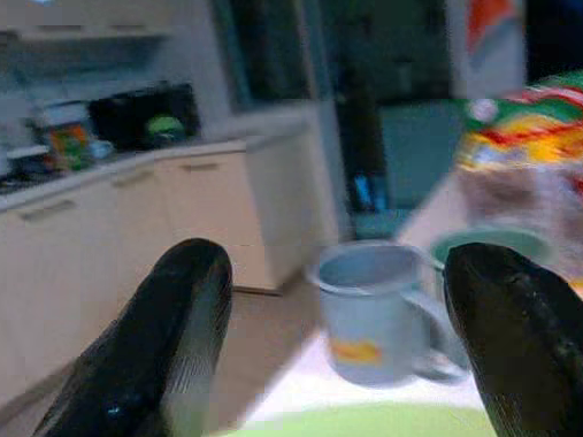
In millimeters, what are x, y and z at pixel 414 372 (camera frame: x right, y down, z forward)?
(86, 107, 323)

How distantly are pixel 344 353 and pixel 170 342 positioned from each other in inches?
11.12

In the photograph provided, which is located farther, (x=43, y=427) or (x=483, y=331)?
(x=483, y=331)

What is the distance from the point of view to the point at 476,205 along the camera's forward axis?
410 millimetres

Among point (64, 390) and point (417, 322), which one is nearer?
point (64, 390)

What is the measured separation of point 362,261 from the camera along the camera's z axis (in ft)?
1.212

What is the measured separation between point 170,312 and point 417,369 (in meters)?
0.290

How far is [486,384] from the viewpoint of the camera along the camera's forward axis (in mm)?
84

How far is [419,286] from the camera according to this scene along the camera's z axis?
306 mm

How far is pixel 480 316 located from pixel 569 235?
1.173 ft

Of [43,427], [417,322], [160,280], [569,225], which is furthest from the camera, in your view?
[569,225]

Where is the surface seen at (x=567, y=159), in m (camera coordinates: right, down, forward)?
(0.222, -0.048, 0.370)

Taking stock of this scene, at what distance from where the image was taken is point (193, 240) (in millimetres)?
96

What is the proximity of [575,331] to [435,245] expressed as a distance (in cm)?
29.2

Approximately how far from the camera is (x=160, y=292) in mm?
75

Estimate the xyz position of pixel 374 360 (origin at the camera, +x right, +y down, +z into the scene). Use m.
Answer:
(0.057, 0.098, 0.320)

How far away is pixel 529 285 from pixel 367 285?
0.298 meters

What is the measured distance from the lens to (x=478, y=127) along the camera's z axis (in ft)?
1.573

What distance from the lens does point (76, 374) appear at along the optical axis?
61mm

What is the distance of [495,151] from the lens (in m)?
0.409

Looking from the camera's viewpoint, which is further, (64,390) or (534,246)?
(534,246)

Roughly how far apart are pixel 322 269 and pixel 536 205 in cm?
19.1

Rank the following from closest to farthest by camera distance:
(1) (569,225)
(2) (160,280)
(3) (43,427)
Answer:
(3) (43,427) < (2) (160,280) < (1) (569,225)
